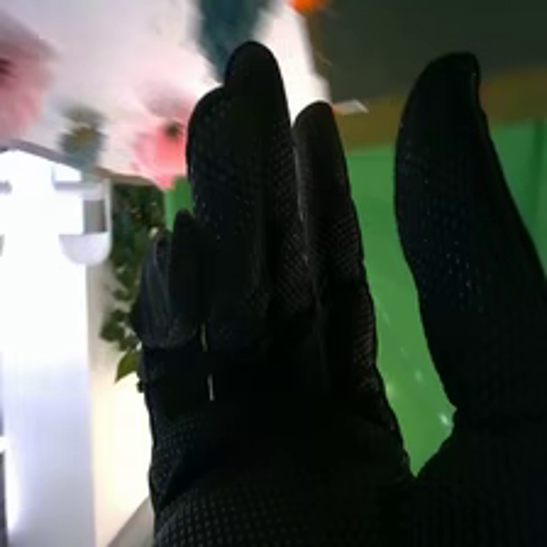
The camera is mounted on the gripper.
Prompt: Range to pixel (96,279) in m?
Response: 2.72 metres

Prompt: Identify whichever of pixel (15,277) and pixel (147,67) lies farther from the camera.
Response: pixel (15,277)

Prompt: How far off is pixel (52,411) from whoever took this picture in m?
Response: 2.65 metres

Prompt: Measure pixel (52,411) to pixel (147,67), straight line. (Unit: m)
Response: 3.32 metres

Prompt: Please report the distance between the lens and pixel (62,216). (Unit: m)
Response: 2.60 metres

